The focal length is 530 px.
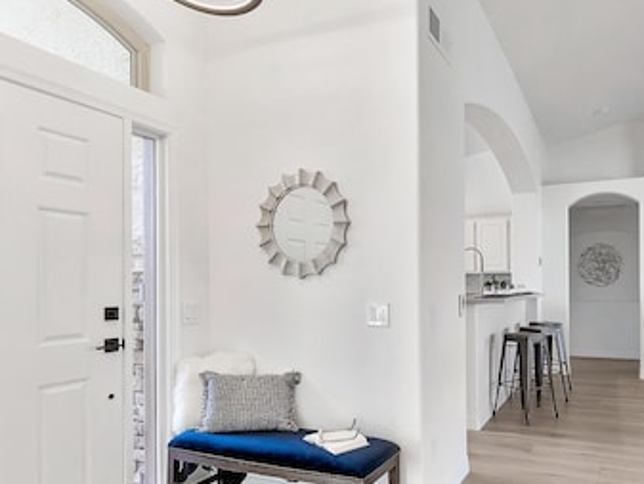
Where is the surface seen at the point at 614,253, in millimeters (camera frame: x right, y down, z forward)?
(4771, 178, 7892)

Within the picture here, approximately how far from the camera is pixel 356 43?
2.97 m

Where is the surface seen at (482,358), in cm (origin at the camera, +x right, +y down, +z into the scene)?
(142, 103, 439)

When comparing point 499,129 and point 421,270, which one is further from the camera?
point 499,129

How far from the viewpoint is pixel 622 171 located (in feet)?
22.7

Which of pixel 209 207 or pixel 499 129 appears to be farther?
pixel 499 129

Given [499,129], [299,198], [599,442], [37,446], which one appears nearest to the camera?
[37,446]

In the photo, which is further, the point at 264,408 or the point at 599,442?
the point at 599,442

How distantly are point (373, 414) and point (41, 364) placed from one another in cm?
157

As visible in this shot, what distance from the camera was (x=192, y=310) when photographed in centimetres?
329

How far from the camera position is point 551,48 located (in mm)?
4629

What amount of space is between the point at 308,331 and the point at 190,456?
0.88 metres

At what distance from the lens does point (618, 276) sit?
7.83m

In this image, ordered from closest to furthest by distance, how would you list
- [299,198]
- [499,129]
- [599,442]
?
[299,198], [599,442], [499,129]

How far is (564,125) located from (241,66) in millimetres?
5071

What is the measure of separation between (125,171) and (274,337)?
1187 mm

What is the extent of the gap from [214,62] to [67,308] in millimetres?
1730

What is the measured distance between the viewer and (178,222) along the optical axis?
3.29 m

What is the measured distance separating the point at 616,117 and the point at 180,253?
19.8 feet

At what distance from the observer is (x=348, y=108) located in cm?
296

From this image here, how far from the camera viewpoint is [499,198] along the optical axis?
687 centimetres

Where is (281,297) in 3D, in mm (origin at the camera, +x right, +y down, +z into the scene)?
(-210, 333, 3147)

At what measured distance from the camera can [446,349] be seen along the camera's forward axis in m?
3.06
